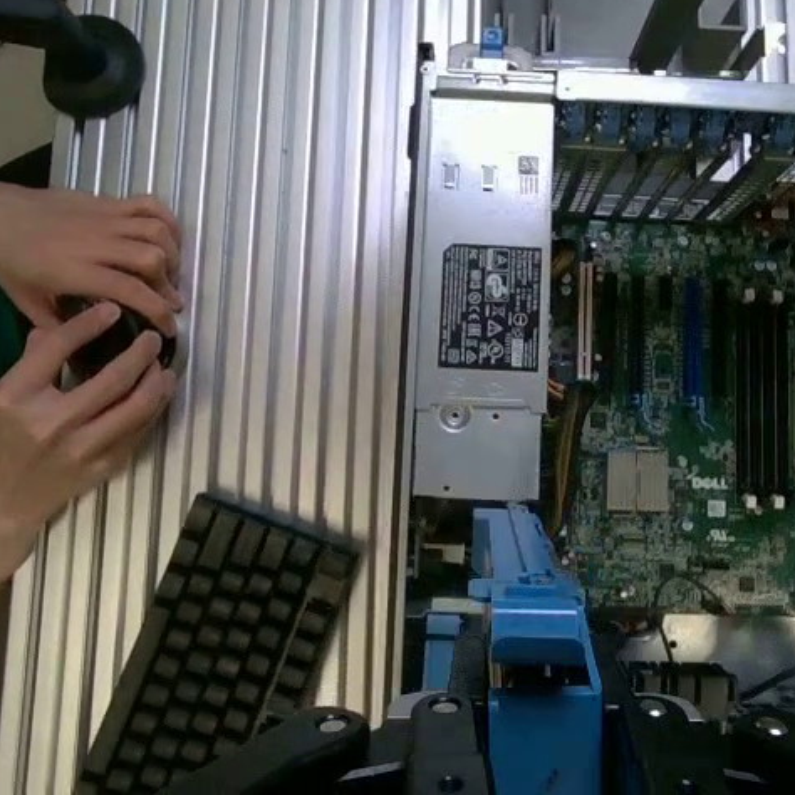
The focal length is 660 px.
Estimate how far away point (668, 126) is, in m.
0.374
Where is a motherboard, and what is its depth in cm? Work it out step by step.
Location: (770, 467)
Edges: (758, 222), (758, 613)
Size in pixels = 613 - 222 = 391 px
Actual size ≈ 28.8 cm
Depth = focal length × actual size / size in pixels = 660 × 28.8 / 391 = 48.6 cm
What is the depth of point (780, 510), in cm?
47.8
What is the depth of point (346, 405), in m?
0.491
